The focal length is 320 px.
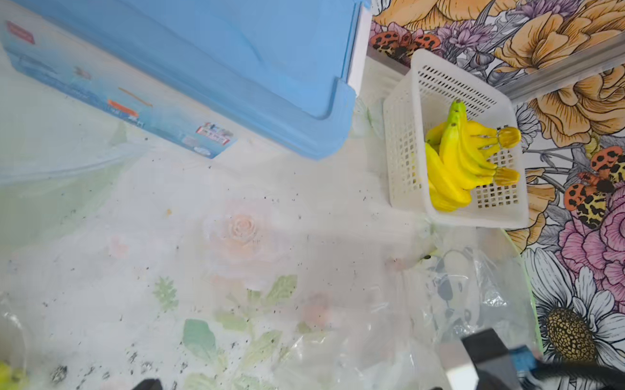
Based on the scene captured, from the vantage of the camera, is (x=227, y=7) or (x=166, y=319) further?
(x=166, y=319)

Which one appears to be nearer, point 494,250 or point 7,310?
point 7,310

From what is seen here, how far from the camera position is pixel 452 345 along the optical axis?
23.7 centimetres

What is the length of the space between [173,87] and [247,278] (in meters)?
0.24

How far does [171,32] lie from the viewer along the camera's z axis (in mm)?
217

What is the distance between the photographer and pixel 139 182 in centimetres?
35.1

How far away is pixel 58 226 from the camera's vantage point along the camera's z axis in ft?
1.00

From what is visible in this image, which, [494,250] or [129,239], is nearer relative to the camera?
[129,239]

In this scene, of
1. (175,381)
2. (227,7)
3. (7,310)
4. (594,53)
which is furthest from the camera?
(594,53)

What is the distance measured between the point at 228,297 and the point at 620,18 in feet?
2.60

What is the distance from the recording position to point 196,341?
0.35 metres

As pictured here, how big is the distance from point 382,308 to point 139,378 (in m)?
0.35

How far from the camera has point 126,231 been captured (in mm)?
334

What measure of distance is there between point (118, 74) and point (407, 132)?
400 mm

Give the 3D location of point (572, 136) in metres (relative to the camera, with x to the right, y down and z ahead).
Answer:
(0.553, -0.115, 0.674)

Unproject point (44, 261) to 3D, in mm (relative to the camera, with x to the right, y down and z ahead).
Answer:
(-239, 57, 294)

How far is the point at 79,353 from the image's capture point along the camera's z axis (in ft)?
0.96

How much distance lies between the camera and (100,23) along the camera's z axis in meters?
0.20

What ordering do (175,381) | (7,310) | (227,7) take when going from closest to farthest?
(227,7)
(7,310)
(175,381)

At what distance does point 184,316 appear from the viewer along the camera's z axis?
1.144ft

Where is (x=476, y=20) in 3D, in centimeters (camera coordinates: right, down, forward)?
(29.5, -29.1, 58.7)

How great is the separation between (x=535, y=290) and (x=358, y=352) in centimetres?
47.9

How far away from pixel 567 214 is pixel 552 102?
0.778 feet
